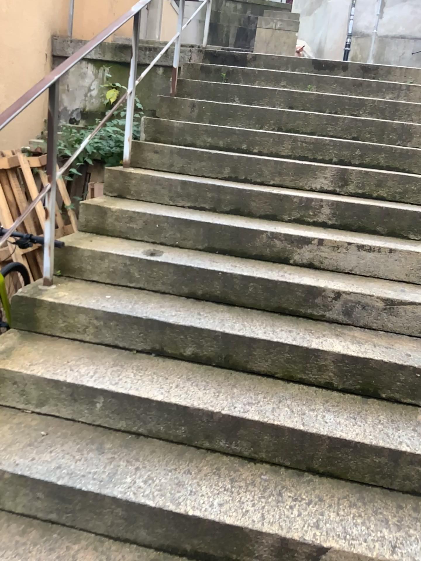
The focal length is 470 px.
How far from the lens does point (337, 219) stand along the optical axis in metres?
2.66

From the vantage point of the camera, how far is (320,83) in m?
3.90

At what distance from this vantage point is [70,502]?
4.88 feet

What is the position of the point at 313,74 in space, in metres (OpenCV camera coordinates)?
(0.88, -1.70, 4.01)

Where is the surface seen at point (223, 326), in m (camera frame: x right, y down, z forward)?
(0.06, 0.22, 1.98)

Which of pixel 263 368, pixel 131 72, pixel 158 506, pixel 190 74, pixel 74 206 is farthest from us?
pixel 190 74

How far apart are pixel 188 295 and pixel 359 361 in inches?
32.8

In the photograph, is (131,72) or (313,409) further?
(131,72)

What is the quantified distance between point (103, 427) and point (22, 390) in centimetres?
35

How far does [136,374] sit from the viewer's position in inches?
72.4

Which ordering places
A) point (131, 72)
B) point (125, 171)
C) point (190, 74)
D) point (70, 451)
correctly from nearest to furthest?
point (70, 451)
point (125, 171)
point (131, 72)
point (190, 74)

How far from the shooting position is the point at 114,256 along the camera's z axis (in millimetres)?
2275

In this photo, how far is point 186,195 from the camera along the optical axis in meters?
2.79

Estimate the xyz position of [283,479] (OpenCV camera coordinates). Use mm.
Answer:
(249, 699, 1601)

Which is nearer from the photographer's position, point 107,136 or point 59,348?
point 59,348

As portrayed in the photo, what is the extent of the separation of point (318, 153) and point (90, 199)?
1.53 m

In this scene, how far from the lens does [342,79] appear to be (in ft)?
13.0

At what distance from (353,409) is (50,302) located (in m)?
1.32

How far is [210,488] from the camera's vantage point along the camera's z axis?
4.99ft

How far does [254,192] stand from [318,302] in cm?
89

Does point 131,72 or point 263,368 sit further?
point 131,72

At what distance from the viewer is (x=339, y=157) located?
10.2 feet

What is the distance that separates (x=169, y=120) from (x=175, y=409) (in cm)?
232
